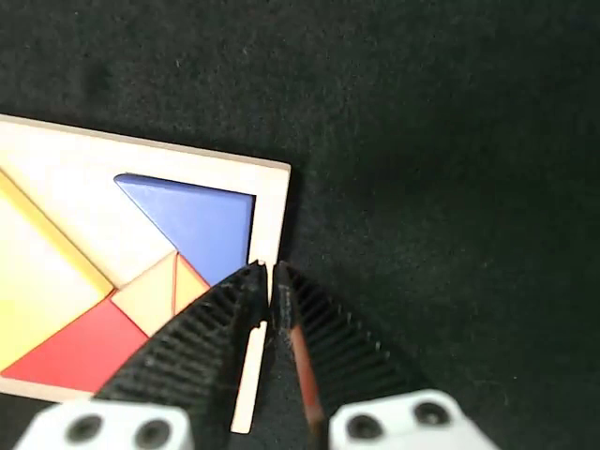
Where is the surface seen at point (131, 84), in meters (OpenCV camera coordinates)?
(-0.054, -0.045, 0.143)

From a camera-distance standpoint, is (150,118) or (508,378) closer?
(150,118)

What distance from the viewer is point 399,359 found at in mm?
92

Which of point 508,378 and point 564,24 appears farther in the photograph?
point 508,378

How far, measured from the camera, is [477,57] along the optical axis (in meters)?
0.134

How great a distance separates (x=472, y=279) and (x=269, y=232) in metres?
0.079

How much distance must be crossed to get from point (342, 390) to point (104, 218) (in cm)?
11.1

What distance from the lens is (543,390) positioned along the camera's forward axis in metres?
0.179

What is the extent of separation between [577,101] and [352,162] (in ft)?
0.242

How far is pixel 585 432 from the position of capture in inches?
7.36

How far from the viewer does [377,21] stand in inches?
5.20

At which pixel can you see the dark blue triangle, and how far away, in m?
(202,220), 0.150 m

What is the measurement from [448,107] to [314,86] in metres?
0.044

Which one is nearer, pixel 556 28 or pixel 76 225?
pixel 556 28

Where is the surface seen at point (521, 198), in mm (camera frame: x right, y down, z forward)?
(79, -7, 150)

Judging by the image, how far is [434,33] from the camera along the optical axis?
0.133 meters

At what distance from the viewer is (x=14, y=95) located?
14.7cm

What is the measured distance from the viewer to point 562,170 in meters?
0.145
